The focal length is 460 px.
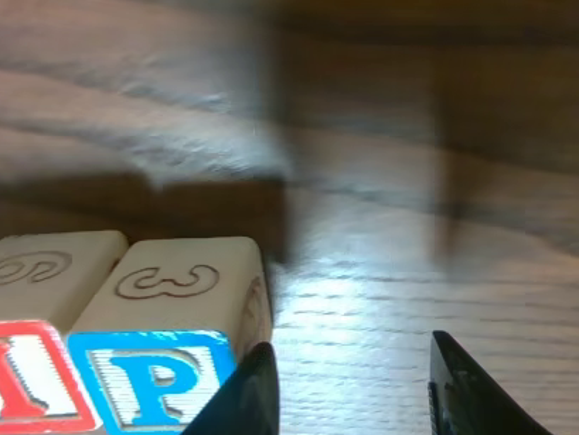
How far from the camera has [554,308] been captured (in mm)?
107

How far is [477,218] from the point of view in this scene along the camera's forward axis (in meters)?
0.098

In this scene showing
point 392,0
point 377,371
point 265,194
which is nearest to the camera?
point 392,0

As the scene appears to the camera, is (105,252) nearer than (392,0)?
No

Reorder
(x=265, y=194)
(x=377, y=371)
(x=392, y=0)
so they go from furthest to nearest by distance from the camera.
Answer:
1. (x=377, y=371)
2. (x=265, y=194)
3. (x=392, y=0)

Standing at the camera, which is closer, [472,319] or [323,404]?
[472,319]

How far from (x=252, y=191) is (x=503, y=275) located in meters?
0.062

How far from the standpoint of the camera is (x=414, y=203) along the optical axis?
98 millimetres

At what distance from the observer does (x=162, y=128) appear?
3.81 inches

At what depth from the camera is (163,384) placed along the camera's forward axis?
3.56 inches

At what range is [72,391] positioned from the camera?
0.095m

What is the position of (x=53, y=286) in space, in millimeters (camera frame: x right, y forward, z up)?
(-46, 96, -14)

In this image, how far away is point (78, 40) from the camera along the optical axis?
0.296 feet

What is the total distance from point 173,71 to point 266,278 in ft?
0.167

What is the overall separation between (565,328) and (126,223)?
0.110 meters

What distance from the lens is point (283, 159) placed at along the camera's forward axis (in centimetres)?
9.7

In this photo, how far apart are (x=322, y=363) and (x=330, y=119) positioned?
67mm

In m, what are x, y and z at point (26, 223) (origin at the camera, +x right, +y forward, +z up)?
(-0.060, 0.112, -0.001)

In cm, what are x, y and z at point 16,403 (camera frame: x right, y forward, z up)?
(-5.4, 9.8, -3.7)

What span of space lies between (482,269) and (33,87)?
0.104 meters

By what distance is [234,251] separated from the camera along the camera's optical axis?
103mm

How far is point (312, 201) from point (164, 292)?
0.035m

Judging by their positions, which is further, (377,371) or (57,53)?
(377,371)
